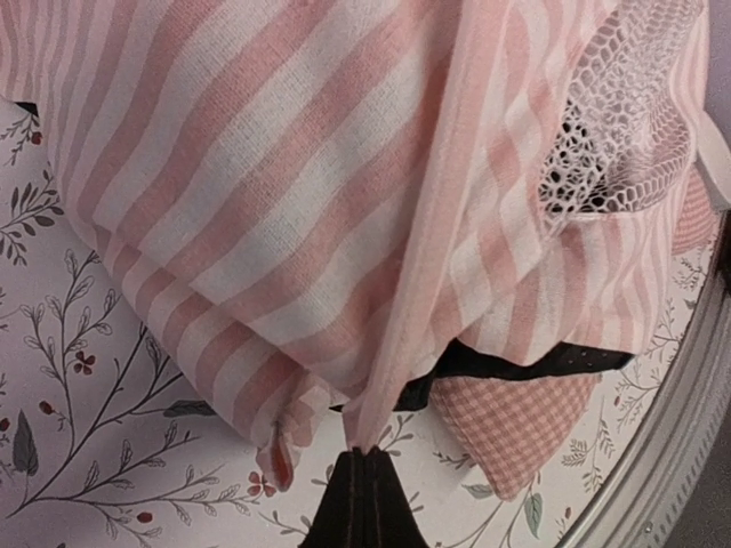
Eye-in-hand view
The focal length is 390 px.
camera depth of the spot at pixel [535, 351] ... 12 cm
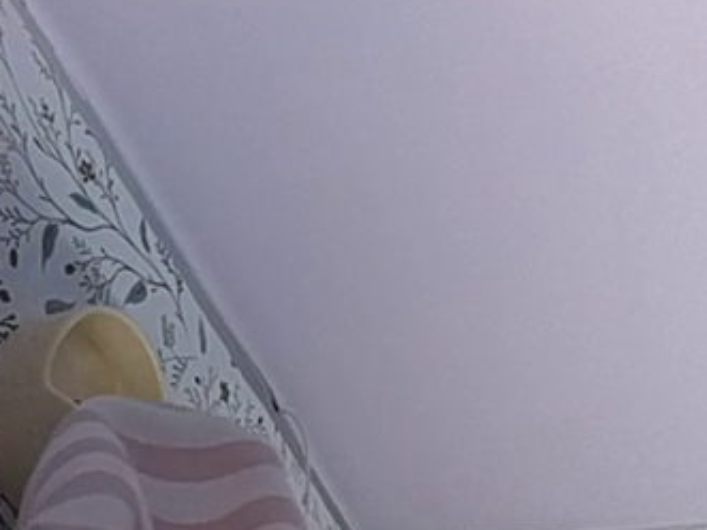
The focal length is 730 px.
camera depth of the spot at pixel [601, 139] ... 48 cm
